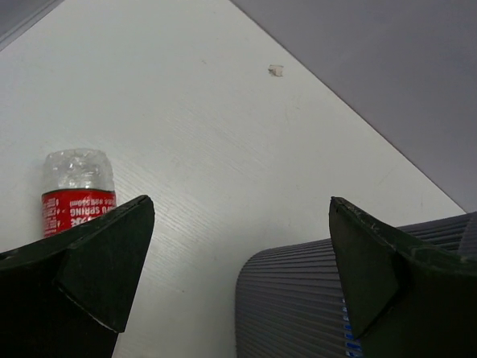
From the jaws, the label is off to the left as seen in the photo.
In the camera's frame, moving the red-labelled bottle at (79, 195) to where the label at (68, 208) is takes 0.006 m to the left, 0.011 m down and 0.006 m back.
